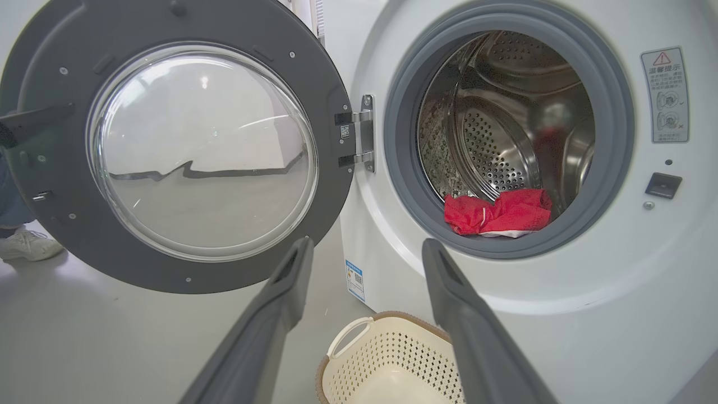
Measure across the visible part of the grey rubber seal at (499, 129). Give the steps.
Physical span ≈ 32.7 cm
Edge pixels: (384, 129), (634, 129)
Span in the image = 634 - 384 = 250 px
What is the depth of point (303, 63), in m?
0.404
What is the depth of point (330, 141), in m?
0.473
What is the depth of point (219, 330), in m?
0.721
